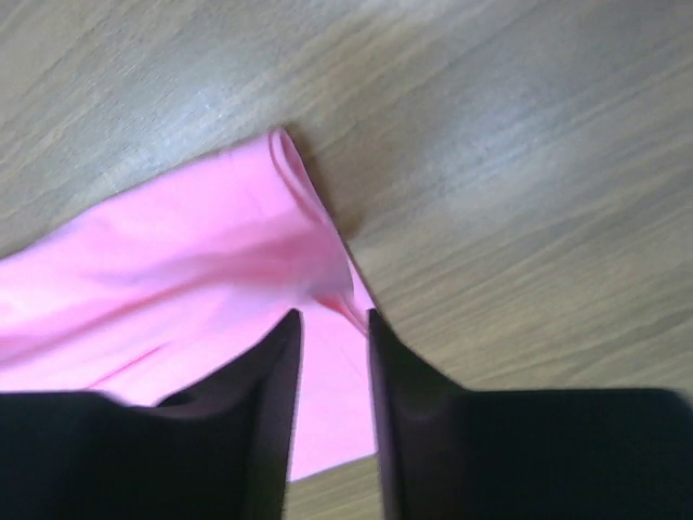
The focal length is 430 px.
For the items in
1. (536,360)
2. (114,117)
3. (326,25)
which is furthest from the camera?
(536,360)

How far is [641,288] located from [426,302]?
10.2cm

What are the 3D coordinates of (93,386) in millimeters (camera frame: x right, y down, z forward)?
(-153, 74, 251)

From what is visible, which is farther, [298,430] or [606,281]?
[298,430]

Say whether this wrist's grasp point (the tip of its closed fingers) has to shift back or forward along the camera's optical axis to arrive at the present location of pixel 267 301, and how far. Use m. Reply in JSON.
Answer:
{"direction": "forward", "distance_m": 0.067}

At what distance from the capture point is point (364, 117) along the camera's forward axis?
17.3 cm

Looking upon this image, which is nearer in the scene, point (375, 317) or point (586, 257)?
point (375, 317)

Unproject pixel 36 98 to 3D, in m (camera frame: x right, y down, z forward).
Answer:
(-0.132, -0.069, 0.177)

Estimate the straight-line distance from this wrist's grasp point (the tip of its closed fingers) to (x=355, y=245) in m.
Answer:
0.06

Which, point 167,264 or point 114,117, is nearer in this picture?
point 114,117

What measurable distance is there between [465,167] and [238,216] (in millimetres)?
103

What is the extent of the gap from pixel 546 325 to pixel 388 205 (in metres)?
0.10

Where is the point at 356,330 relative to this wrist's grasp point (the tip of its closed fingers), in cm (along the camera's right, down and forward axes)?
(1.0, 1.6, 7.2)

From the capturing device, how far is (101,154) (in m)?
0.19

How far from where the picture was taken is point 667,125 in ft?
0.55

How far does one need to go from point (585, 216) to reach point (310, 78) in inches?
5.19

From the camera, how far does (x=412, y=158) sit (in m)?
0.18

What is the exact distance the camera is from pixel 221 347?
0.23 m

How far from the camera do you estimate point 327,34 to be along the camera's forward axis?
6.29 inches

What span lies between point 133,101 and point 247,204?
62 mm

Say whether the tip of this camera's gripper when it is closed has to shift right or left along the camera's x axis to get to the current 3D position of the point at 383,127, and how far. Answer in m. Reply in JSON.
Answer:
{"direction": "right", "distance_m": 0.020}

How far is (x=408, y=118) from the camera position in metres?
0.17

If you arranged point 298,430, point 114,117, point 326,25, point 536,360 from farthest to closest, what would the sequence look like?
1. point 298,430
2. point 536,360
3. point 114,117
4. point 326,25

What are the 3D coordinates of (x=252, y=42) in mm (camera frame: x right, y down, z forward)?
(-37, -84, 162)

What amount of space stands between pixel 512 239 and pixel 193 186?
5.78 inches

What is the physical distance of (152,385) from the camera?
24.8 cm

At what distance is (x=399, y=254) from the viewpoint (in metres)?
0.20
